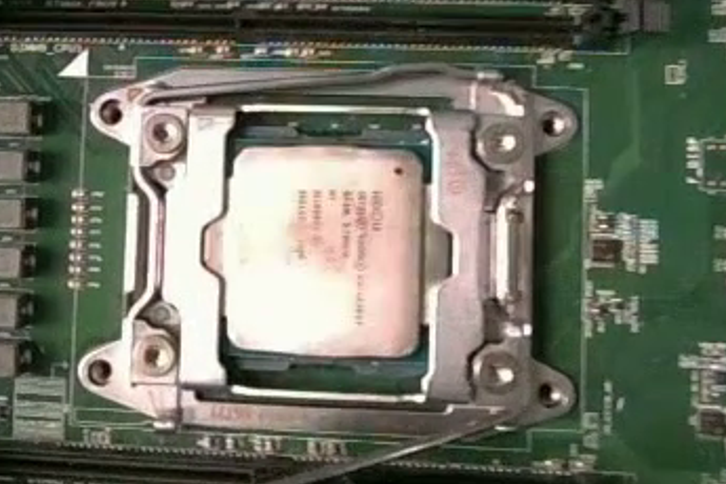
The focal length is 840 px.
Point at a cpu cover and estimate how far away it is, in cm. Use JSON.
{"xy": [503, 245], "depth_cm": 16.7}
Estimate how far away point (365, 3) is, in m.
0.179
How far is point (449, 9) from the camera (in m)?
0.176
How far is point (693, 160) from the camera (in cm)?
17.2
